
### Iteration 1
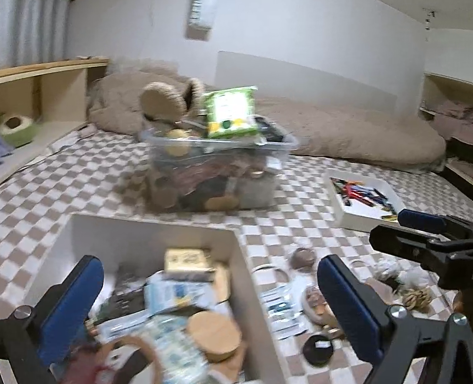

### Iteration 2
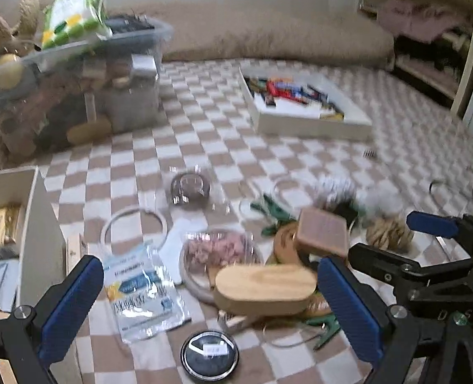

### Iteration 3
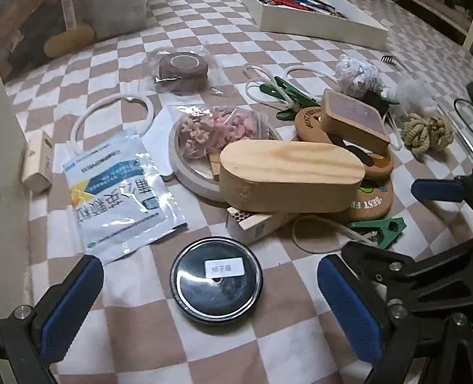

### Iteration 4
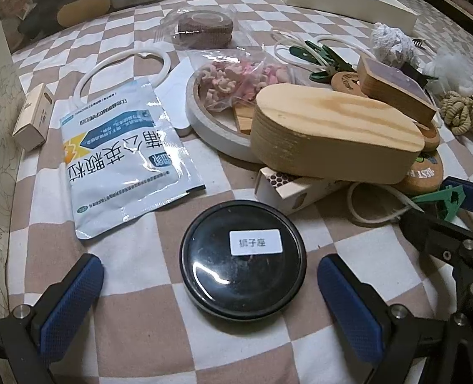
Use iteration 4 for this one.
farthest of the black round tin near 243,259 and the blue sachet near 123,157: The blue sachet.
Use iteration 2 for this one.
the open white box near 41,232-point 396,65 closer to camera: The open white box near 41,232.
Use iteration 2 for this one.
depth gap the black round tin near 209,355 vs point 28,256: 0.050 metres.
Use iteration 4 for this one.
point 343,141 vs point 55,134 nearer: Point 343,141.
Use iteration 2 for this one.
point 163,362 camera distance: 0.180 metres.
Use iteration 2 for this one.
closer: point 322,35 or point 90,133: Point 90,133.
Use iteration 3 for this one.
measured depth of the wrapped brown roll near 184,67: 0.225 metres.
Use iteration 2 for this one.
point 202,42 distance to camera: 0.795 metres.
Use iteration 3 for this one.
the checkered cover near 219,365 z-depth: 0.113 metres.
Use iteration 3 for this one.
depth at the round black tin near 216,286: 0.125 metres.
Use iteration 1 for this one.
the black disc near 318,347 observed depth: 0.315 metres.
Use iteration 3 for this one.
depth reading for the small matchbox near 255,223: 0.144 metres.
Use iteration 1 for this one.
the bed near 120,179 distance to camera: 0.675 metres.
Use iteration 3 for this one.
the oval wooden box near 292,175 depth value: 0.138 metres.
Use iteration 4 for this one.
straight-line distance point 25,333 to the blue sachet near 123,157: 0.096 metres.
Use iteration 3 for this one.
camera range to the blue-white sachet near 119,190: 0.157 metres.
